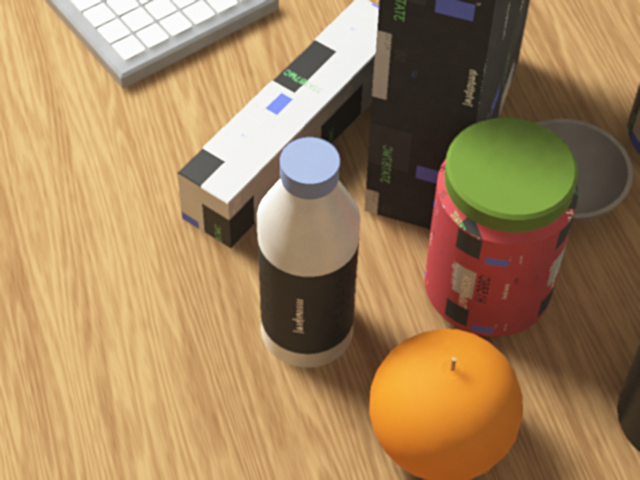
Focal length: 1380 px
**What's the distance to the bottle @ (x=308, y=257) from the camera position?**
Approximately 28.2 in

**Distance from camera to the spot at (x=200, y=277): does it exceed 80 in?**
No

**what is distance of the box @ (x=278, y=120) to the camera**
Approximately 33.6 in

**Compute the norm of the vector from the jar @ (x=500, y=226) to the bottle @ (x=308, y=257).**
Approximately 4.1 in

**What's the straight distance from the box @ (x=278, y=120) over to the spot at (x=450, y=31)?**
Approximately 6.5 in

